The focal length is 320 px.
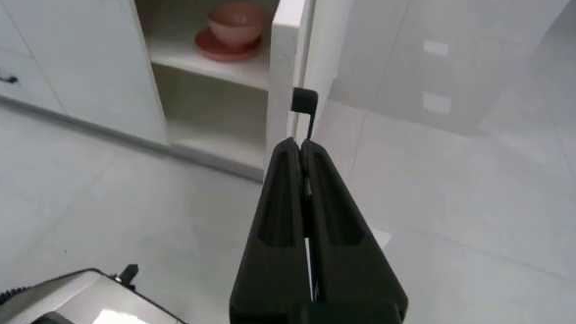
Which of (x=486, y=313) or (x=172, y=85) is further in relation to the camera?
(x=172, y=85)

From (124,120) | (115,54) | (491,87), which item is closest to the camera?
(115,54)

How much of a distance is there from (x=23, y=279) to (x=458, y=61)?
1452 millimetres

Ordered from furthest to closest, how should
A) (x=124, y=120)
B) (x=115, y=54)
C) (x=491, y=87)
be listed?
1. (x=491, y=87)
2. (x=124, y=120)
3. (x=115, y=54)

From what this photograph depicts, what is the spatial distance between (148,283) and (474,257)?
89.3cm

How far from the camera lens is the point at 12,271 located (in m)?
0.801

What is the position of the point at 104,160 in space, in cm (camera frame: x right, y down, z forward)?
(-60.3, -0.5, 103.0)

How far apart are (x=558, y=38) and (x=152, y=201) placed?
6.618 feet

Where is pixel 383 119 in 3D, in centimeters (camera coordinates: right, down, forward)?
(37.0, -16.6, 125.7)

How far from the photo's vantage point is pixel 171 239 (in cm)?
88.0

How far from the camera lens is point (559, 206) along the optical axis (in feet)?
3.412

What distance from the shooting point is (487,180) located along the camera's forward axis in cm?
109.3

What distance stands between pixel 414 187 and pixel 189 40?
2.668 feet

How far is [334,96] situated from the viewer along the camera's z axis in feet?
4.461

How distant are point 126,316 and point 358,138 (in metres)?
0.904

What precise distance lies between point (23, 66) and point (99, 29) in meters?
0.395

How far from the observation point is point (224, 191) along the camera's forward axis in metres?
0.980

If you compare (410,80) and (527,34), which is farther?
(410,80)

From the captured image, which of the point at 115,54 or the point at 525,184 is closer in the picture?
the point at 115,54

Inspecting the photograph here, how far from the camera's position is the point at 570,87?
140.1 centimetres

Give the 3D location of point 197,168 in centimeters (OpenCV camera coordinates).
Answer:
(-29.2, 2.1, 102.9)

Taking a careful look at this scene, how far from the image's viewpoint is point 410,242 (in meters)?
0.945

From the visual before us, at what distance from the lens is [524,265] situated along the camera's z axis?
920 mm
